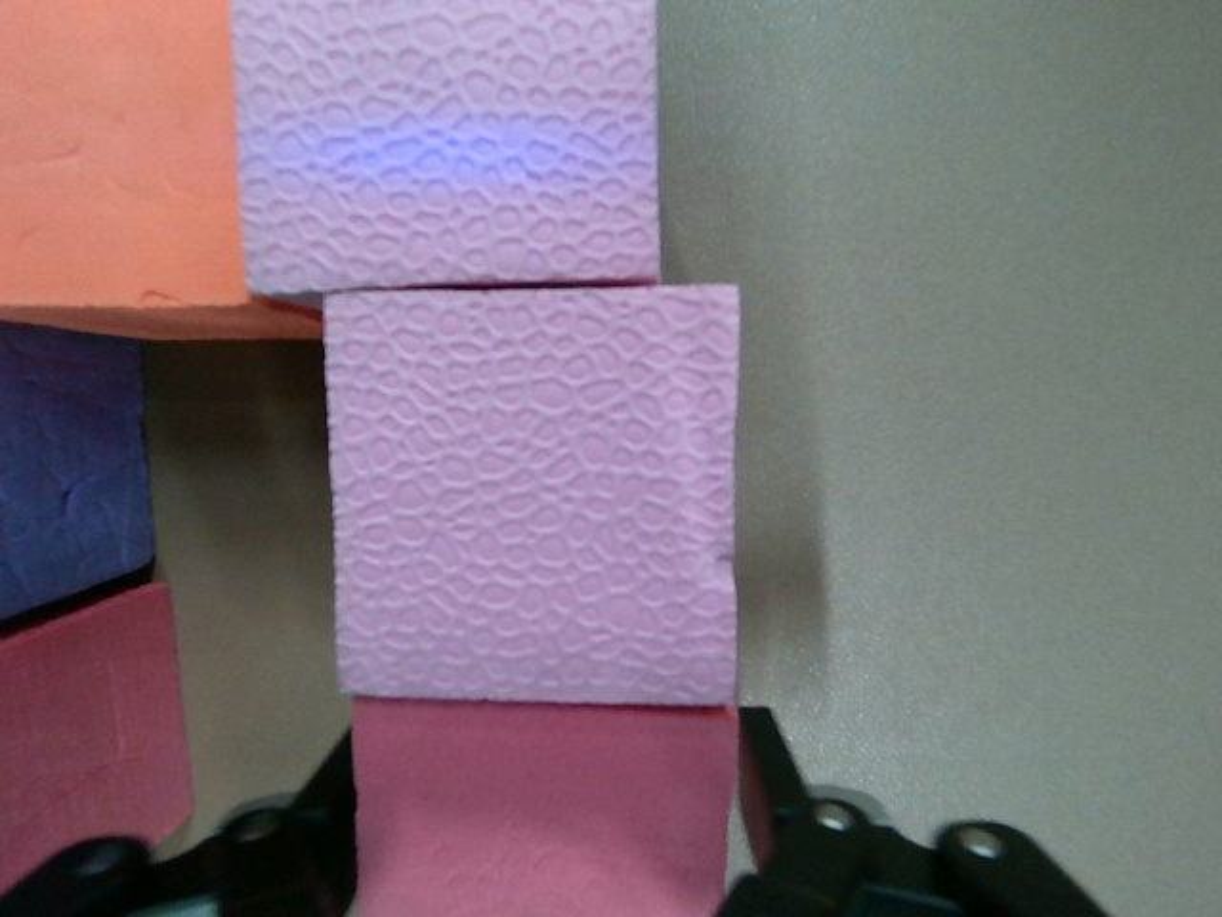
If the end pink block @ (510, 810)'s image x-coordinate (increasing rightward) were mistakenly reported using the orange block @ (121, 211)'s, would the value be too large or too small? too small
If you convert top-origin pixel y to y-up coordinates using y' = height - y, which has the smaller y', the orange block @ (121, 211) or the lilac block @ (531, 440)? the lilac block
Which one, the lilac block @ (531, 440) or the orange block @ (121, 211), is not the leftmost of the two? the lilac block
